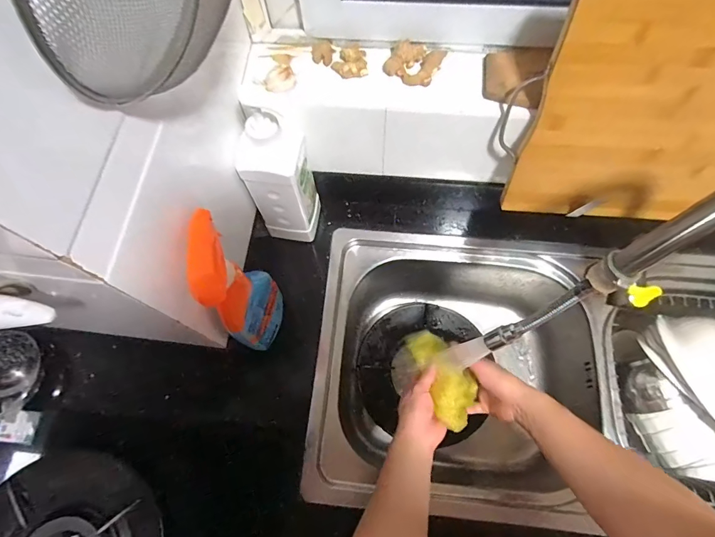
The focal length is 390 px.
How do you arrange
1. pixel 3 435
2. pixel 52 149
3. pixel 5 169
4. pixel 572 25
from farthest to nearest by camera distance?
pixel 3 435 > pixel 52 149 > pixel 5 169 > pixel 572 25

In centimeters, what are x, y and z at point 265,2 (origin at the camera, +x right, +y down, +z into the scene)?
(-11.2, -32.5, 48.2)

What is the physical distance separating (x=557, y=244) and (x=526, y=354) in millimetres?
234

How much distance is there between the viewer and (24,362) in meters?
0.58

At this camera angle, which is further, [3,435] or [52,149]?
[3,435]

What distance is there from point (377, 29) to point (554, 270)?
17.53 inches

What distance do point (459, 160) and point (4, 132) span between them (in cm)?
63.8

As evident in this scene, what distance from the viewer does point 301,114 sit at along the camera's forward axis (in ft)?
1.64

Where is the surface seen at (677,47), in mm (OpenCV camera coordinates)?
(310, -214, 383)

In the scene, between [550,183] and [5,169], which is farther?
[550,183]

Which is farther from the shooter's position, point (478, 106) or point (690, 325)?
point (690, 325)

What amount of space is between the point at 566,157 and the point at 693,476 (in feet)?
1.61

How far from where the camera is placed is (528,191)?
544mm

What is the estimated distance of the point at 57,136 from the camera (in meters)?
0.49

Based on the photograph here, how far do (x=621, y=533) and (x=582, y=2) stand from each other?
49.1cm

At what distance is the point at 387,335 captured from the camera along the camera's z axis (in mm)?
758

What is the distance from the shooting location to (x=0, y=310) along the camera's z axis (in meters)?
0.27

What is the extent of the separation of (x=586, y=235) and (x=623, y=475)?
0.40 meters

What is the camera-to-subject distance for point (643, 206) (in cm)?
54.8

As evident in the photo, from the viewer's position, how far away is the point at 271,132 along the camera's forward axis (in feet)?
1.51

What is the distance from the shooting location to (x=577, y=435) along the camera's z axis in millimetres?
424

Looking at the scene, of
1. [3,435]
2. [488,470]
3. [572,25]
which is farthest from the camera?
[488,470]

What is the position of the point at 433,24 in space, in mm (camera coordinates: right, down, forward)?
(96, -307, 497)
